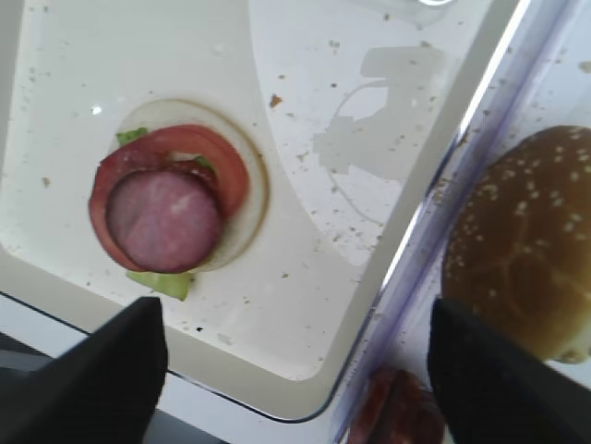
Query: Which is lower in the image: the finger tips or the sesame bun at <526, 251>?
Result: The finger tips
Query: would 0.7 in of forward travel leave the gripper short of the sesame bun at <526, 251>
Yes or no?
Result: Yes
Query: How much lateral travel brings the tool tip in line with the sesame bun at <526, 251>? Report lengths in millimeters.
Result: Right: 72 mm
